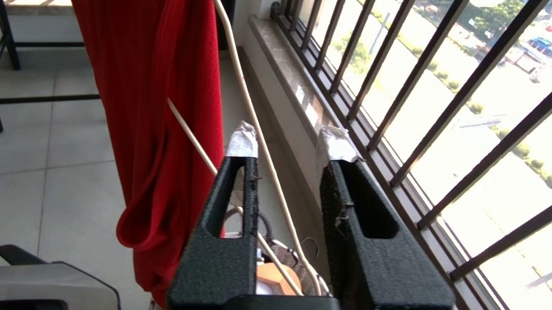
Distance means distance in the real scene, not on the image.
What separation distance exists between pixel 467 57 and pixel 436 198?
357mm

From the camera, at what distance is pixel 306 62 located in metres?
1.283

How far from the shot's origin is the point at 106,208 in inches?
42.96

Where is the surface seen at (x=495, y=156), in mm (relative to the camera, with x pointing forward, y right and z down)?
(653, 416, 1)

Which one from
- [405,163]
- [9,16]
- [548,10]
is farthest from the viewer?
[9,16]

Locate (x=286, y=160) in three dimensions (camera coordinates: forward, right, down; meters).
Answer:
(1.362, 0.042, 0.021)

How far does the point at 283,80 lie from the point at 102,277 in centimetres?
89.1

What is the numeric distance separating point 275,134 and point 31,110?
1004 mm

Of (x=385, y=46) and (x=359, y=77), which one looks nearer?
(x=385, y=46)

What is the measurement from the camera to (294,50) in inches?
53.99

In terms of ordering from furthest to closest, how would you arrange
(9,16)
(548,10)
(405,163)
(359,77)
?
(9,16), (359,77), (405,163), (548,10)

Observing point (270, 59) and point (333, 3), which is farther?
point (270, 59)

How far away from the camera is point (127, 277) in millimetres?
964

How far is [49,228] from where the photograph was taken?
3.316ft

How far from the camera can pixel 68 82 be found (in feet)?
4.749

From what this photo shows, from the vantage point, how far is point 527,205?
2.143ft

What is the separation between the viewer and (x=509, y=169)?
0.673m

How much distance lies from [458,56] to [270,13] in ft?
3.295

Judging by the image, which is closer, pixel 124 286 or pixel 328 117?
pixel 124 286

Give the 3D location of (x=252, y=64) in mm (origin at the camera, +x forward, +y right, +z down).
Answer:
(1627, -114, -443)

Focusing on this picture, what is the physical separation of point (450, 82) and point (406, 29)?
195 mm

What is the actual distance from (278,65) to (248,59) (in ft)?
1.327

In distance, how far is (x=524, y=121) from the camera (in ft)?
1.995
